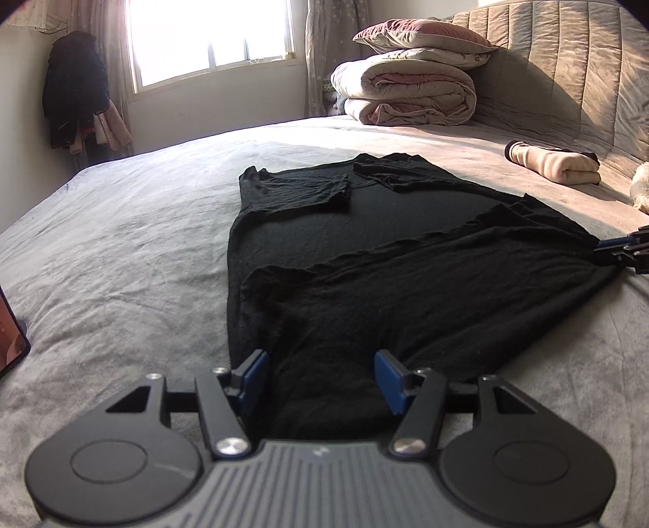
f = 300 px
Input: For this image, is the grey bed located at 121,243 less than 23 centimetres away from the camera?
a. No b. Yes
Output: a
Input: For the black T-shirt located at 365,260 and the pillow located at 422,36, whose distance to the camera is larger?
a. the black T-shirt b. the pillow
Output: b
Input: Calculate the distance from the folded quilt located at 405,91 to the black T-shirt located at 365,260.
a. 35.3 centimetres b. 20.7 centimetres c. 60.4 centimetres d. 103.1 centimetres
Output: d
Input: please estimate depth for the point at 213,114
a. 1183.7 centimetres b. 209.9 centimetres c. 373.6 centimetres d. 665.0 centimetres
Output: b
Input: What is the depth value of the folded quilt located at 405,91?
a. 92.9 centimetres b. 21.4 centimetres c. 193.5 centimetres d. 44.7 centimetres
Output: a
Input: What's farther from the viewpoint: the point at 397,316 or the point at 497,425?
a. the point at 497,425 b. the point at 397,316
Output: b
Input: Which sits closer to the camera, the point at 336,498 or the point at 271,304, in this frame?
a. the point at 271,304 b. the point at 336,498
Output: b
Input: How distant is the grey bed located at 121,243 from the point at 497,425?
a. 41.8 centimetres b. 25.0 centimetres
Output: a
